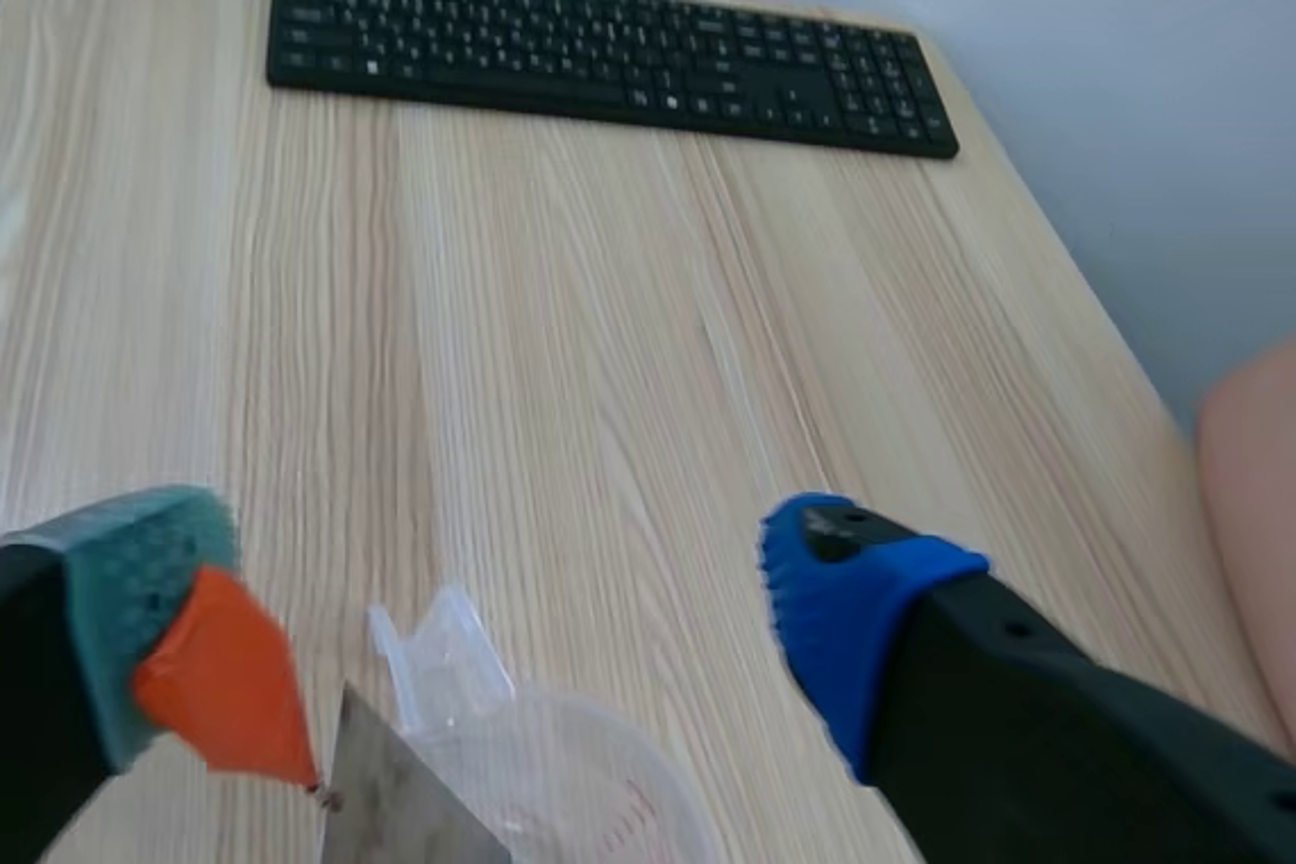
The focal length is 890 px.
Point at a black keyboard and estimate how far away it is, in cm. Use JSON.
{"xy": [602, 55], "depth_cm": 52.0}
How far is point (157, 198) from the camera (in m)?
0.408
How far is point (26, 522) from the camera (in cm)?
31.3
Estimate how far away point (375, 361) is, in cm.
38.2
